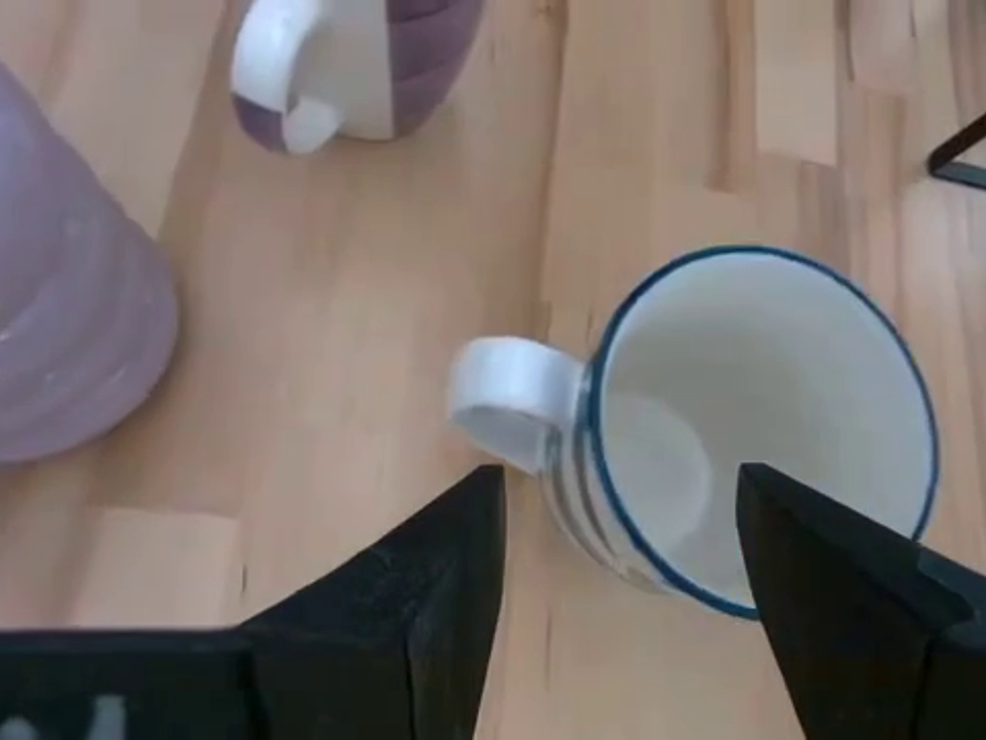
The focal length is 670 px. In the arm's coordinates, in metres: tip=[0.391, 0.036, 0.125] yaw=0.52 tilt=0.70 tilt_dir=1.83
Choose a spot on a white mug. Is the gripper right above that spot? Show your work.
White mug: pixel (346, 62)
Going straight down, the gripper lands at: (584, 510)
Error right in the picture: about -0.064 m
Error up in the picture: about 0.134 m
Picture right, in the arm's axes = (cos(yaw), sin(yaw)) = (cos(0.52), sin(0.52)) = (0.868, 0.497)
Picture up, in the arm's axes = (-sin(yaw), cos(yaw)) = (-0.497, 0.868)
Move = error right * picture right + error up * picture up = -0.064 * (0.868, 0.497) + 0.134 * (-0.497, 0.868) = (-0.122, 0.085) m
New position = tip + move = (0.391, 0.036) + (-0.122, 0.085) = (0.269, 0.121) m
Length of the move = sqrt((-0.122)^2 + 0.085^2) = 0.149 m
Lined up (within 0.02 m)? 0.149 >= 0.02, so no
